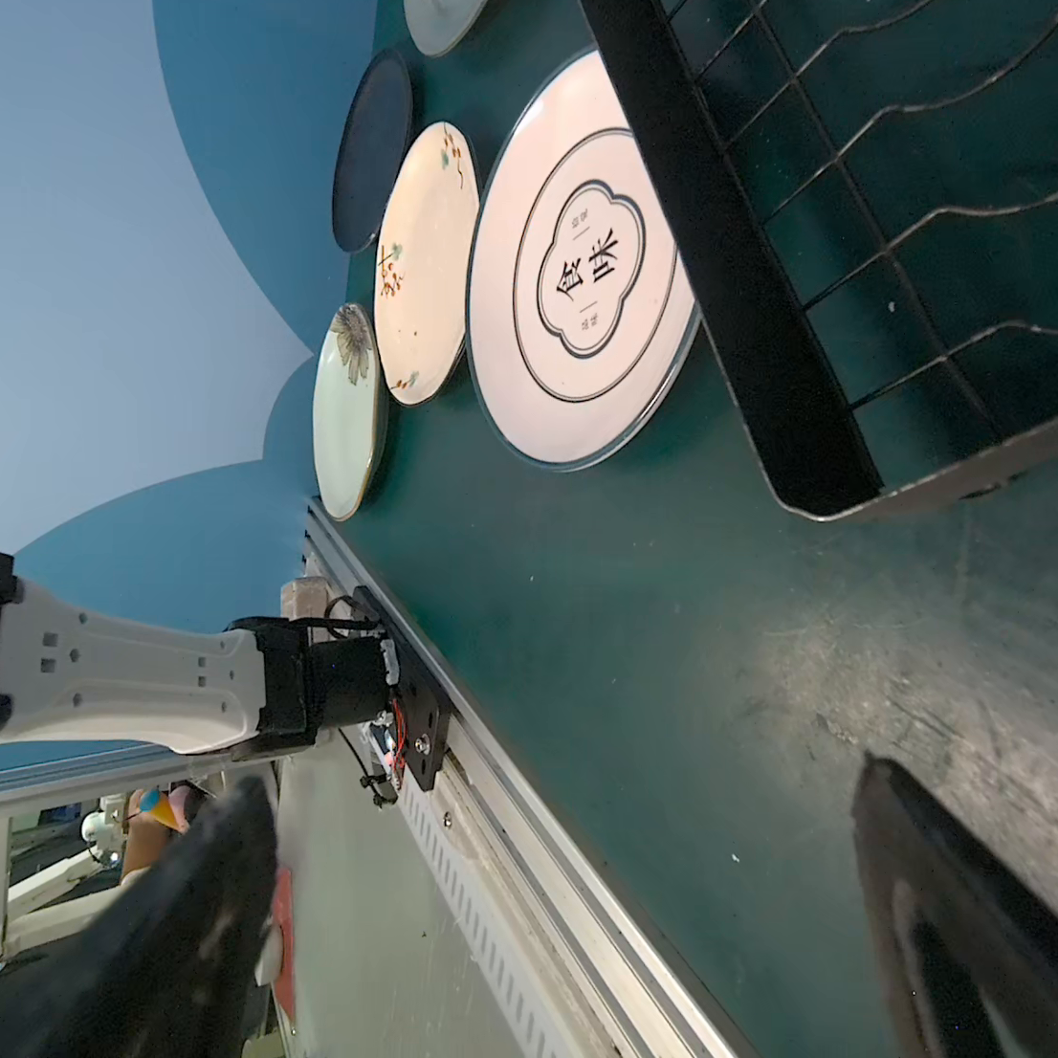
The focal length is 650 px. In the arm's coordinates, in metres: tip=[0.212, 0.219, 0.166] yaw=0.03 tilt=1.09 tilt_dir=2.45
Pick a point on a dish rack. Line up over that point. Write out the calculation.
Dish rack: at (1048, 164)
Going straight down, the gripper lands at: (997, 674)
Error right in the image ≈ 0.028 m
Error up in the image ≈ 0.131 m
Image right, in the arm's axes = (cos(yaw), sin(yaw)) = (cos(0.03), sin(0.03)) = (1.000, 0.030)
Image up, in the arm's axes = (-sin(yaw), cos(yaw)) = (-0.030, 1.000)
Move = error right × image right + error up × image up = 0.028 × (1.000, 0.030) + 0.131 × (-0.030, 1.000) = (0.024, 0.132) m
Target = tip + move = (0.212, 0.219) + (0.024, 0.132) = (0.236, 0.351) m
Distance to move = √(0.024² + 0.132²) = 0.134 m
Lined up before the move (within 0.02 m)? 0.134 ≥ 0.02, so no
